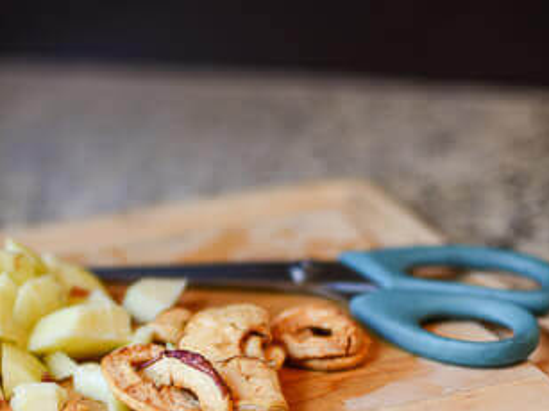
Input: How far is it from the apple chunk at (81, 331) over to the blue scissor handle at (464, 258), in inches?
Output: 6.4 inches
Input: Give an estimate of the overall length of the apple chunk at (81, 331). [inches]
Output: 1.4 inches
Input: Is the width of the apple chunk at (81, 331) above 2 inches? Reply YES or NO.
Output: NO
Input: What's the overall length of the scissor blade at (253, 277), in inches?
Output: 4.4 inches
Input: Say how far the scissors at (401, 295) is from the scissor blade at (253, 277). [inches]
Output: 2.4 inches
